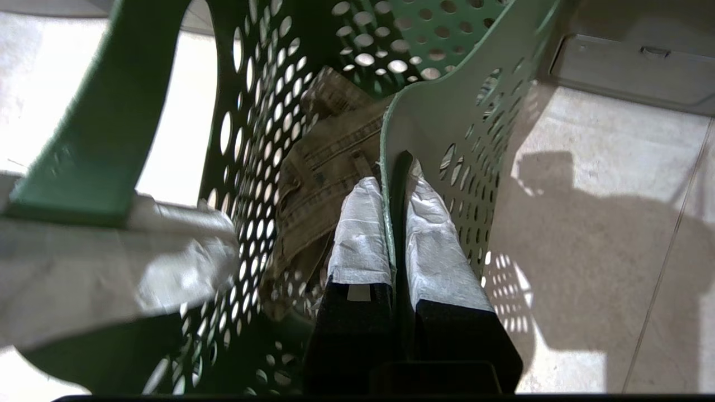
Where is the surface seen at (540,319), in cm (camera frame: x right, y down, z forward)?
(25.4, 16.3, 50.1)

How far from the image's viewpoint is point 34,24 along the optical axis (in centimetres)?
87.0

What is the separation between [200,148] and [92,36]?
0.430m

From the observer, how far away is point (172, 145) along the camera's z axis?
0.744 m

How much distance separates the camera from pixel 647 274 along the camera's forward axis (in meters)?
0.460

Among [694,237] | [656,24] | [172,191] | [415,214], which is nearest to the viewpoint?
[415,214]

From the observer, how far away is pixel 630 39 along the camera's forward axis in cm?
33.7

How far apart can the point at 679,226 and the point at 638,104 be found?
164mm

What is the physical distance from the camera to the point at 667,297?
0.454 metres

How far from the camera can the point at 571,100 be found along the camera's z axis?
19.41 inches

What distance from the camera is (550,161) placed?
0.499m

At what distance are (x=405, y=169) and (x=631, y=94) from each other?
0.468m

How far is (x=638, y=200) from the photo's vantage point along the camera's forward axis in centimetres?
46.5

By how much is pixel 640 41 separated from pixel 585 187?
0.204 m

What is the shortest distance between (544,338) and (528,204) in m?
0.187

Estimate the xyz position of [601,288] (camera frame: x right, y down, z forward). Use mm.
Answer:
(325, 115, 478)

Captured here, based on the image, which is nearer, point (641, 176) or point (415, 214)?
point (415, 214)

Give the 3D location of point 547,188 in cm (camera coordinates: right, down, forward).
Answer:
(26.1, -1.9, 49.9)

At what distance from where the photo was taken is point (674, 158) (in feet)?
1.490

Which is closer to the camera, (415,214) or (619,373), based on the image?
(415,214)

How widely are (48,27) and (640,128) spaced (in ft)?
4.003

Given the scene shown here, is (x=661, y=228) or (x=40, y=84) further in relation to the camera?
(x=40, y=84)

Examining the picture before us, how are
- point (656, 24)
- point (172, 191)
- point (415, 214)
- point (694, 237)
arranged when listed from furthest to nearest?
point (172, 191) → point (694, 237) → point (656, 24) → point (415, 214)
